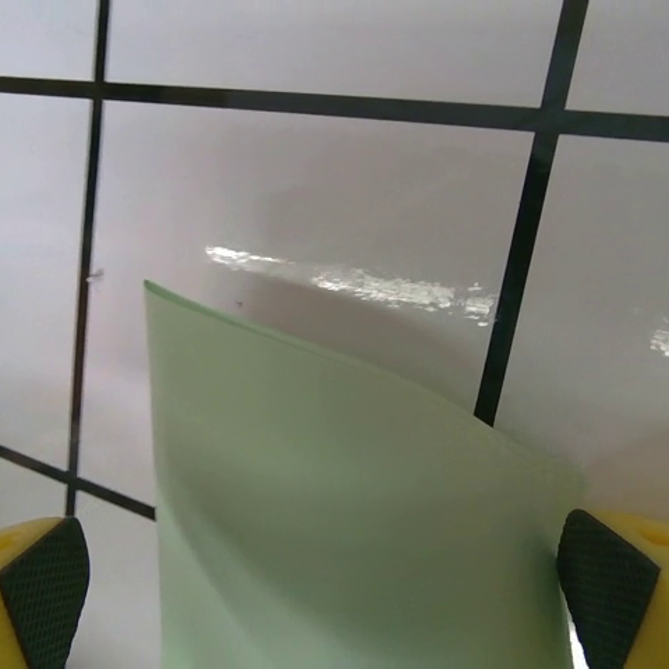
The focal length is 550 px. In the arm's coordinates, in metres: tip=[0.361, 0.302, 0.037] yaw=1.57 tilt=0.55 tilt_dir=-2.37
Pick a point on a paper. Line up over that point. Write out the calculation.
Paper: pixel (354, 530)
Where the gripper would land: (365, 497)
Offset right in the picture ≈ -0.002 m
Offset up in the picture ≈ -0.008 m
Picture right, in the arm's axes = (cos(yaw), sin(yaw)) = (cos(1.57), sin(1.57)) = (0.001, 1.000)
Picture up, in the arm's axes = (-sin(yaw), cos(yaw)) = (-1.000, 0.001)
Move = offset right × picture right + offset up × picture up = -0.002 × (0.001, 1.000) + (-0.008) × (-1.000, 0.001) = (0.008, -0.002) m
Goal = tip + move = (0.361, 0.302) + (0.008, -0.002) = (0.369, 0.300) m
Distance to move = √(0.008² + (-0.002)²) = 0.008 m
Lined up to begin with (within 0.02 m)? 0.008 < 0.02, so yes
